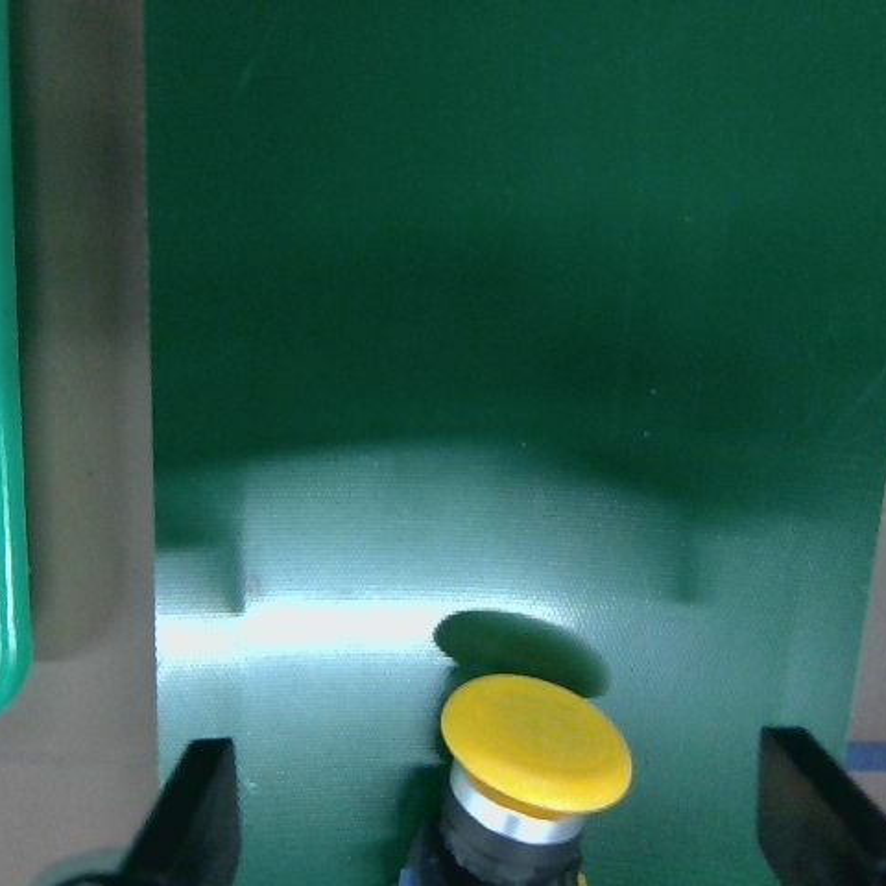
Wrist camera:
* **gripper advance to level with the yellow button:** 0.007 m.
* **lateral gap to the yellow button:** 0.008 m right.
